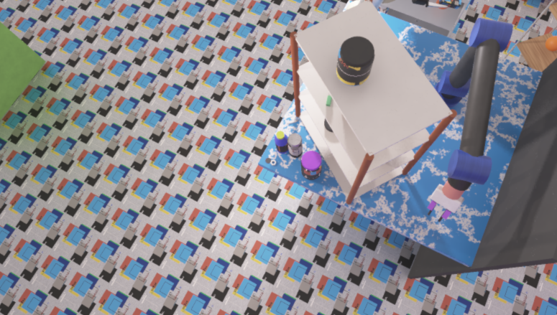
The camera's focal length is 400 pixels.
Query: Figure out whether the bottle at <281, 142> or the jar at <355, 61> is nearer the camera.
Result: jar
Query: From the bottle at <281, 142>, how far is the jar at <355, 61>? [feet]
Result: 1.8
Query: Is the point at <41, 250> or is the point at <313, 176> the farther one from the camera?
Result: point at <41, 250>
